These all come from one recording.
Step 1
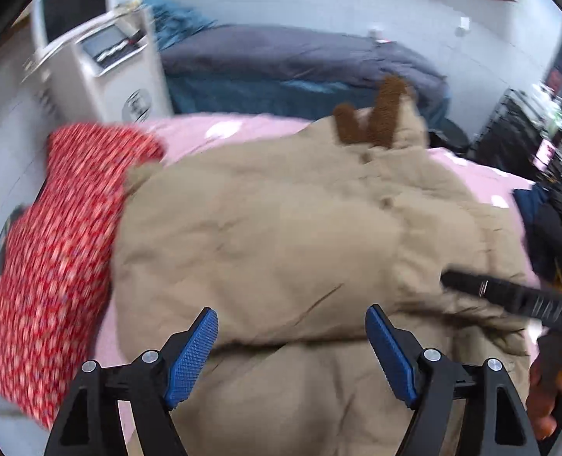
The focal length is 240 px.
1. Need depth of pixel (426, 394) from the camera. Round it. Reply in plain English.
Depth: 5 cm.
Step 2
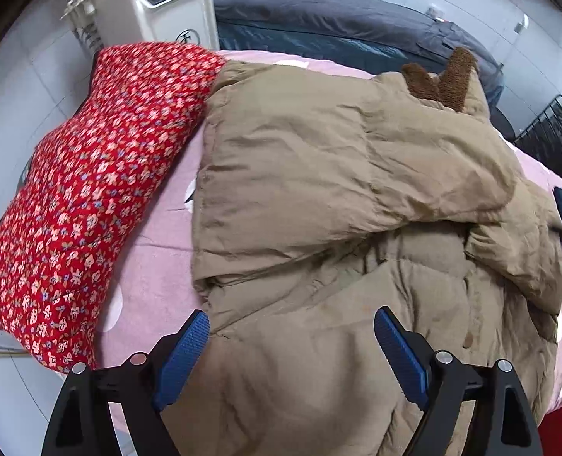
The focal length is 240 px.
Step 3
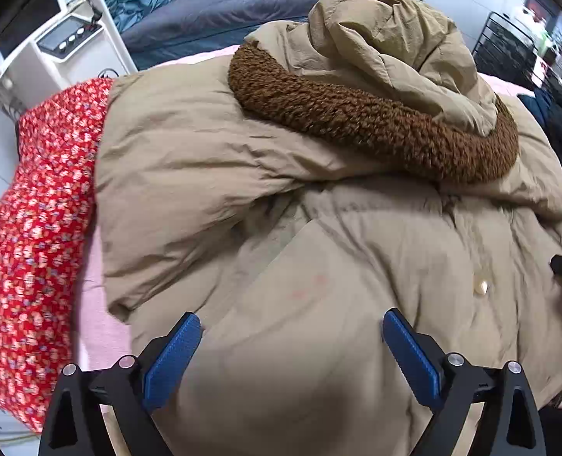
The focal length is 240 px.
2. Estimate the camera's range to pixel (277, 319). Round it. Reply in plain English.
Pixel (277, 319) sits about 11 cm away.
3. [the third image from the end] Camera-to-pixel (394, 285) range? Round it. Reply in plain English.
Depth: 19 cm.
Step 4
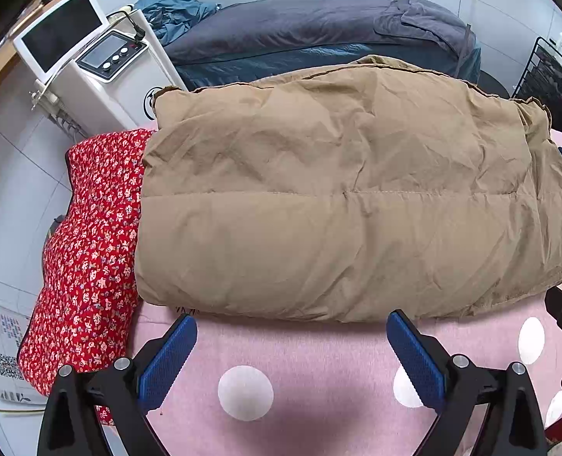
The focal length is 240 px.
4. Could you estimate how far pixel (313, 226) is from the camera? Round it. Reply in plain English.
The camera is 18 cm from pixel (313, 226).
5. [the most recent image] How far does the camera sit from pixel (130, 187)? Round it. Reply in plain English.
Approximately 30 cm.
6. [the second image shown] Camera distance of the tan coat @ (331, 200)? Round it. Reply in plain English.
Looks like 17 cm.
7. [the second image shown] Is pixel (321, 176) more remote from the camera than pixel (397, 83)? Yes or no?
no
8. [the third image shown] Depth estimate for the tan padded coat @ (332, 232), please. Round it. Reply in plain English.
Looks like 14 cm.
